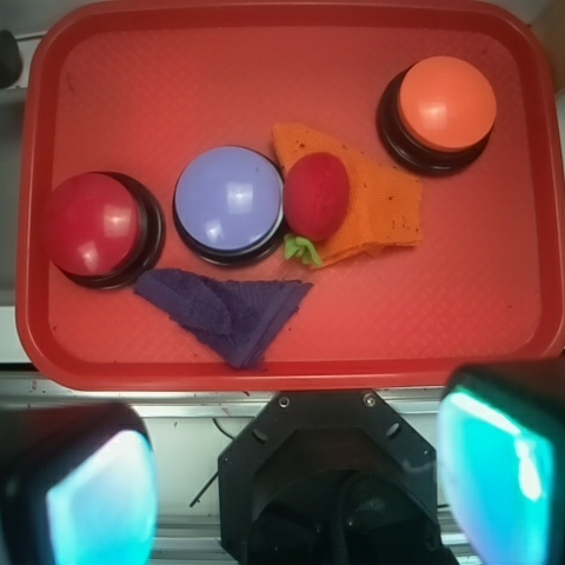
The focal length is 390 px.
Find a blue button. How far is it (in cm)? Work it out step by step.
Position in the image: (228, 203)
Opposite edges: (228, 146), (228, 261)
Apparent size = 261 - 146 = 115 px
Real size ≈ 7.9 cm
Distance = focal length * real size / apparent size = 390 * 7.9 / 115 = 26.8 cm
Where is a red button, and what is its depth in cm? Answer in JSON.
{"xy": [97, 226], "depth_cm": 25.5}
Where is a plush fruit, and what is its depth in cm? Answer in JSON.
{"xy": [317, 197], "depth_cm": 23.7}
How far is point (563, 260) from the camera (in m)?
0.285
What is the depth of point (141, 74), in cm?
30.0
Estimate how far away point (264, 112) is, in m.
0.298
